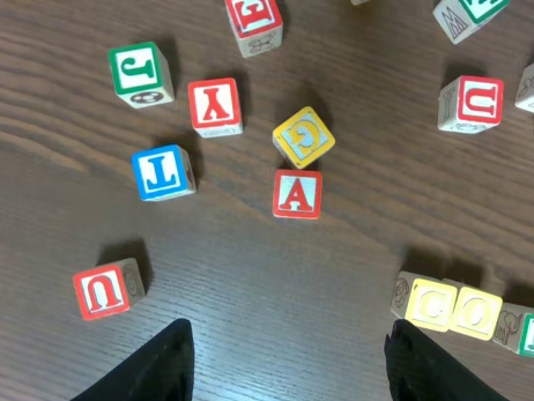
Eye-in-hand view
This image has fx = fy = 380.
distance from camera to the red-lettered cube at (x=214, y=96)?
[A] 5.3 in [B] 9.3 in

B

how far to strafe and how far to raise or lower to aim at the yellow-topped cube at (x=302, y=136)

0.4 in right, then 0.3 in up

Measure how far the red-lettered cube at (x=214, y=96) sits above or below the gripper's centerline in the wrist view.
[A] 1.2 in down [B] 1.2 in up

B

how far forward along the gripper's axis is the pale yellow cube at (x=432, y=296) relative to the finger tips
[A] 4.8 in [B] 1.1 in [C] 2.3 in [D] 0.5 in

A

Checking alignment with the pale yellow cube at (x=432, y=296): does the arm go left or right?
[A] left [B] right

B

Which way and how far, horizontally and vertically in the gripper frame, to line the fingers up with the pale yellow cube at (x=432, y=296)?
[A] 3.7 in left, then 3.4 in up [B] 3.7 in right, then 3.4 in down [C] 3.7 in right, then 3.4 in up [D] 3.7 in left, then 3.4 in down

B

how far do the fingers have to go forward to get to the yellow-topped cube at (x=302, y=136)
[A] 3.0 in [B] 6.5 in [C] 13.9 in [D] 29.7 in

B

